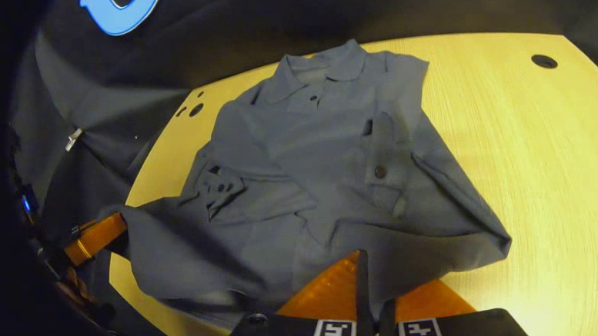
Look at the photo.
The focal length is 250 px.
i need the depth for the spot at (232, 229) 0.336 m.
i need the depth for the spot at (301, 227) 0.283 m.
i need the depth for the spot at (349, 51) 0.464 m.
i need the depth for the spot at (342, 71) 0.440 m.
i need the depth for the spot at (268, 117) 0.455 m.
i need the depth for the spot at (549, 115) 0.200 m.
